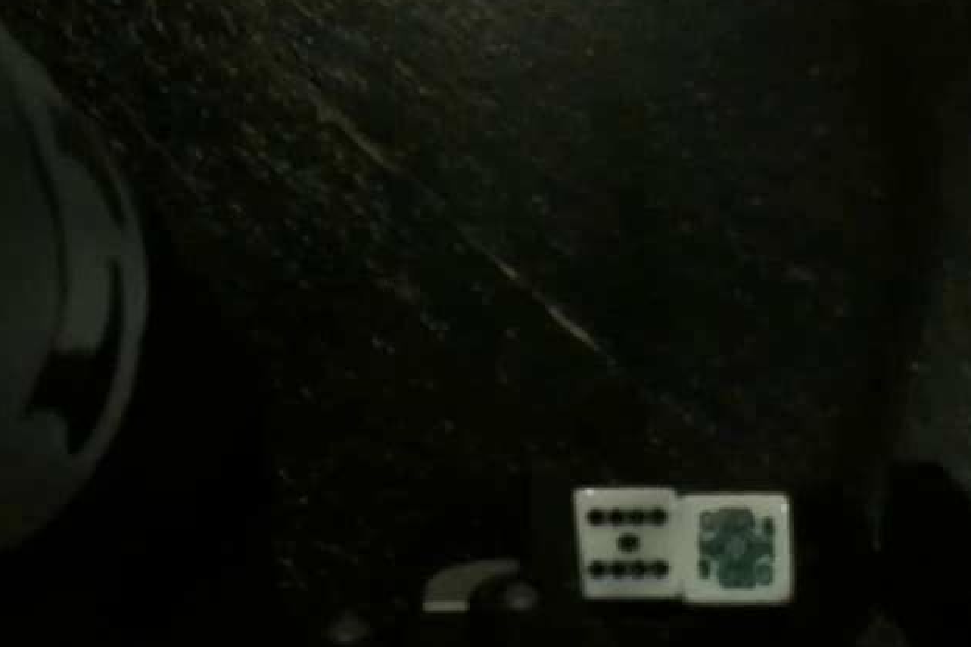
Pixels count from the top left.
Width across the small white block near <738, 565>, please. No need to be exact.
16 mm
